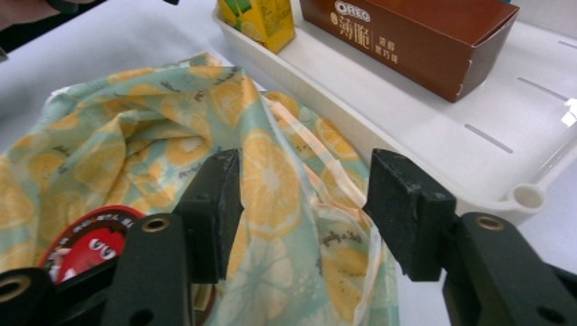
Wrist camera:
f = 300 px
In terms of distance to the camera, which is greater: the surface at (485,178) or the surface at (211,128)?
The surface at (211,128)
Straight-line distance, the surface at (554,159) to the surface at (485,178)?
42 millimetres
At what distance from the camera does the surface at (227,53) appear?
324 millimetres
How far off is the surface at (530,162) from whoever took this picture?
193 millimetres
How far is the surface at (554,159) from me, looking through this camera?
186 millimetres
